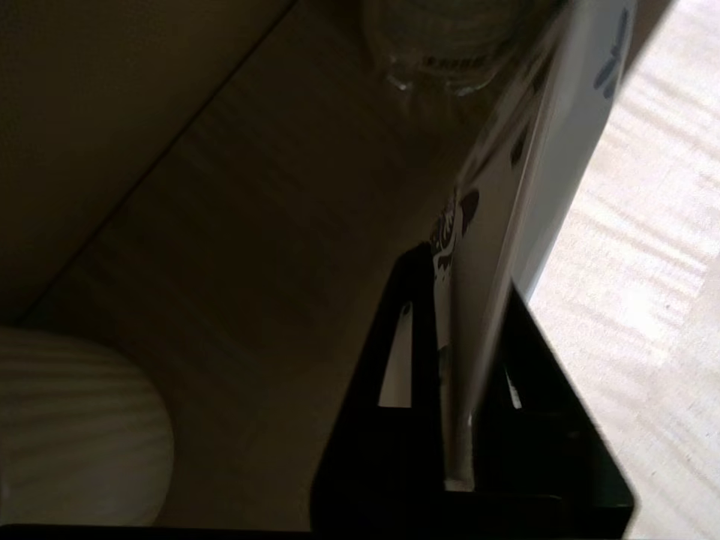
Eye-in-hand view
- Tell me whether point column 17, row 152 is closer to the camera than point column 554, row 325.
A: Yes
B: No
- A
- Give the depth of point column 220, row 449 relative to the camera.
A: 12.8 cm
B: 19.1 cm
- B
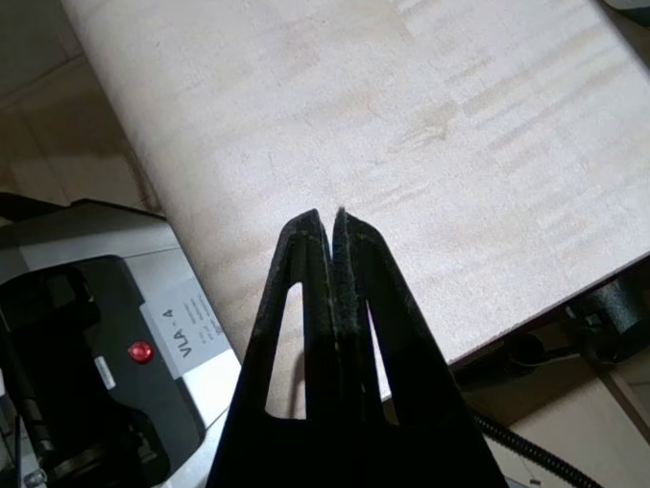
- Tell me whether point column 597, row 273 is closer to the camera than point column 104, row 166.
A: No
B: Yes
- B
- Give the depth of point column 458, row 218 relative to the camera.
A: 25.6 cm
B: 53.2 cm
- A
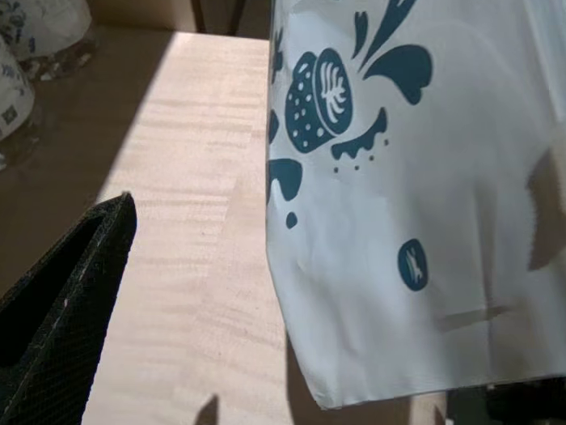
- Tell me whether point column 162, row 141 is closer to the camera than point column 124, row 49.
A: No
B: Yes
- B
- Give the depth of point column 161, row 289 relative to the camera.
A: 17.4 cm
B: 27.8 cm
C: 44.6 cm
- B
